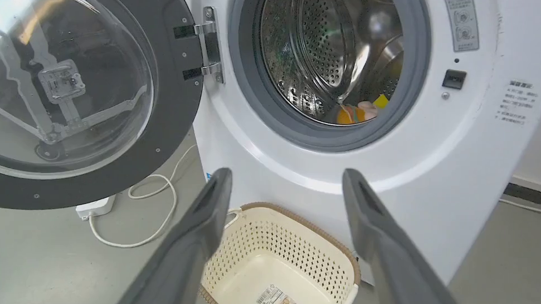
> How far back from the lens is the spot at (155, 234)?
76.6 centimeters.
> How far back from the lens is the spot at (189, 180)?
97.4 centimeters.
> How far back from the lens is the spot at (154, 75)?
45.0 centimeters.
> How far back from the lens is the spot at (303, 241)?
59.5 centimeters.
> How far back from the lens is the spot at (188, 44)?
49.7 centimeters.
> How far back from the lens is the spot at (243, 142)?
60.7 centimeters.
